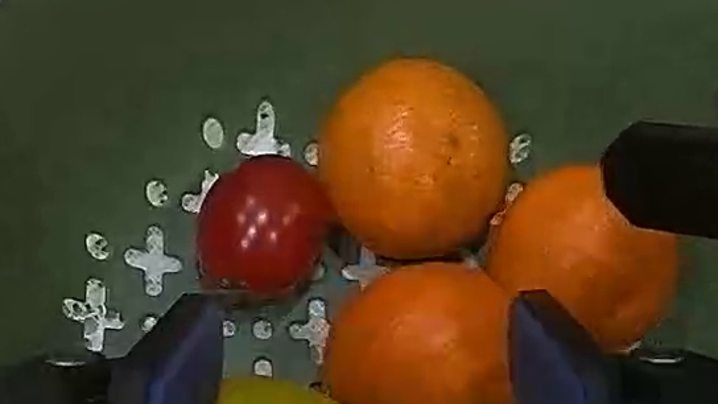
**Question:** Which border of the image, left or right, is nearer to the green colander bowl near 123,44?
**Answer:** left

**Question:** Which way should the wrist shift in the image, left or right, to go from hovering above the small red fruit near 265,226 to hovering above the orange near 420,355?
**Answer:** right

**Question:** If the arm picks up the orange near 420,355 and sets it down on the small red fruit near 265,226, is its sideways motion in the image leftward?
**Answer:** yes

